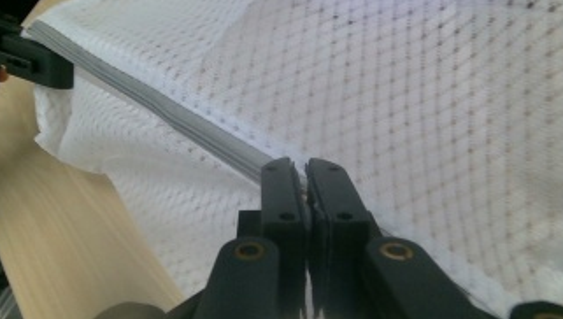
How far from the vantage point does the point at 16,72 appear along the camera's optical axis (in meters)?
0.206

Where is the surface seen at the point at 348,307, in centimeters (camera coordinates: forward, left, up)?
(7.7, -1.3, -3.0)

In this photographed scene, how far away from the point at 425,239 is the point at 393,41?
9.4cm

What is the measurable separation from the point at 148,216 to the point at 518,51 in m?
0.183

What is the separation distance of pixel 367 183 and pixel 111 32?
0.151m

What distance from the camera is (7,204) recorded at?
0.970ft

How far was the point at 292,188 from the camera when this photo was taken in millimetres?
90

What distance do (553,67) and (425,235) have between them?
0.256 feet

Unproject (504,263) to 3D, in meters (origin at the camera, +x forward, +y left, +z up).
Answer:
(0.115, -0.066, -0.031)

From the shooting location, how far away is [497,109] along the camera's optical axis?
14.8 cm

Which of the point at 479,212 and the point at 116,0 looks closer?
the point at 479,212

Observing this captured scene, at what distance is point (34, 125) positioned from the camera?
326 millimetres

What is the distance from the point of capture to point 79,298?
22.1cm

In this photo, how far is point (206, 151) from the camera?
161 millimetres

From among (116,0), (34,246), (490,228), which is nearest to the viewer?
(490,228)

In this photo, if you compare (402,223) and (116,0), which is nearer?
(402,223)

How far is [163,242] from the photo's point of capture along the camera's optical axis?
0.637ft

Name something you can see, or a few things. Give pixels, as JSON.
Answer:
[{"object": "mesh", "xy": [465, 106]}]
